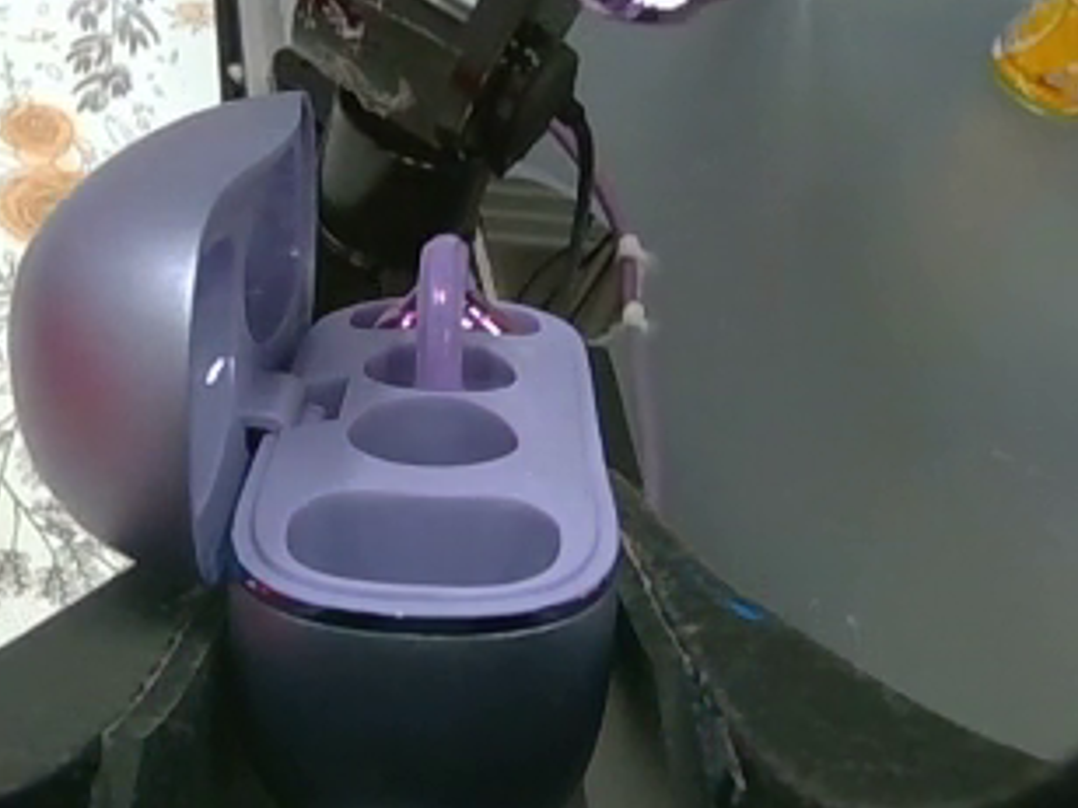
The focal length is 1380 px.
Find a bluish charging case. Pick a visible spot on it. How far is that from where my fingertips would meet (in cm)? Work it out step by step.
Where the fingertips would meet: pixel (435, 490), depth ~ 14.9 cm
Bluish charging case: pixel (379, 470), depth ~ 9.9 cm
Forward = object depth - fingertip depth = 9.9 - 14.9 = -5.0 cm
Right of the fingertips ~ -0.4 cm
Down from the fingertips ~ -0.7 cm
Total distance = sqrt(forward**2 + right**2 + down**2) = sqrt((-5.0)**2 + (-0.4)**2 + (-0.7)**2) = 5.1 cm
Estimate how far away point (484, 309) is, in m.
0.129
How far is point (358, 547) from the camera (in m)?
0.095
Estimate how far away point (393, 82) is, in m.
0.421
